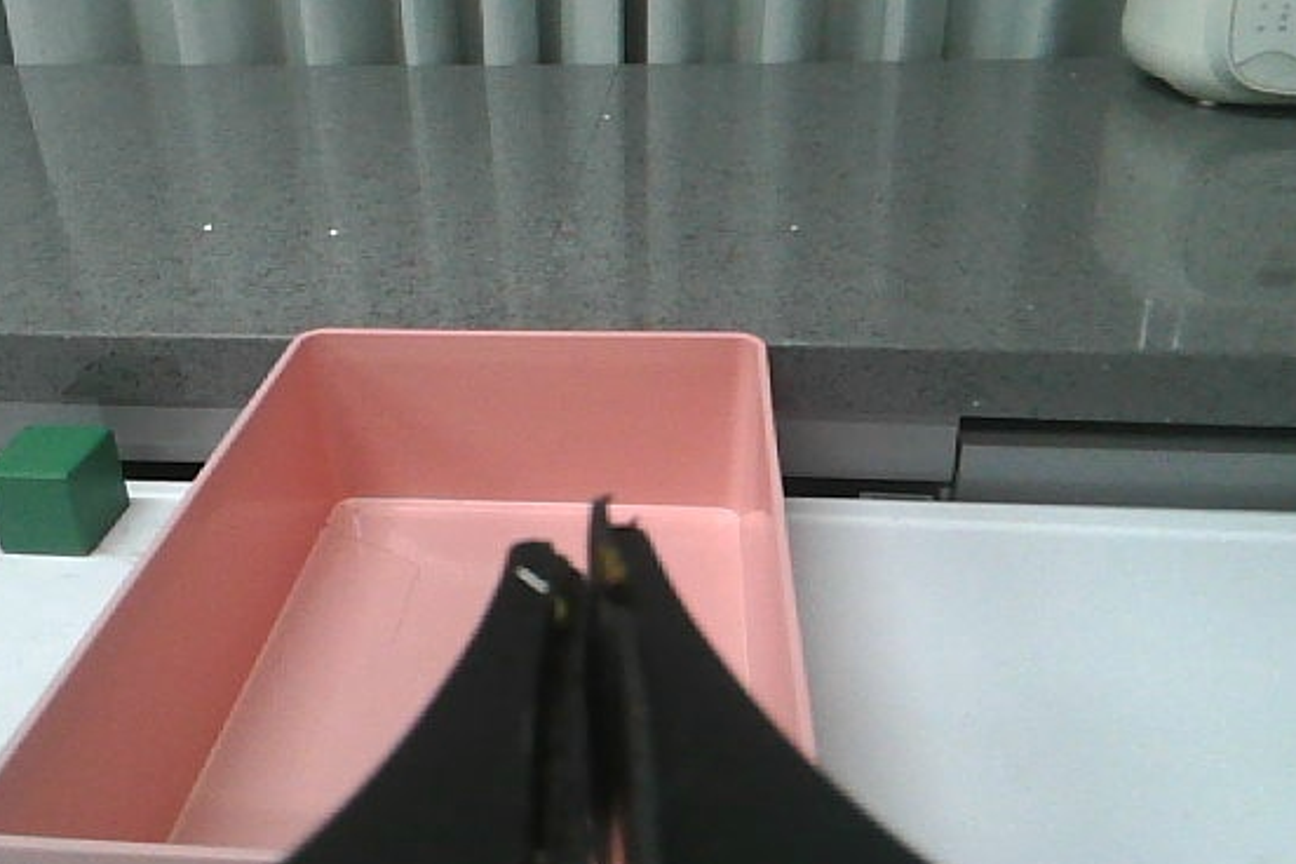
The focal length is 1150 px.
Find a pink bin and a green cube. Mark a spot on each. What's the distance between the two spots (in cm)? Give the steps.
Pink bin: at (311, 595), depth ≈ 55.9 cm
Green cube: at (55, 489), depth ≈ 58.4 cm
Gap across the image ≈ 14.1 cm
Depth gap = 58.4 − 55.9 = 2.5 cm
Distance = √(gap across the image² + depth gap²) = √(14.1² + 2.5²) = 14.3 cm
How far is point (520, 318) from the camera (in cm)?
63.0
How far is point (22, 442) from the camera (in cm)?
61.3
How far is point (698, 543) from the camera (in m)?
0.588
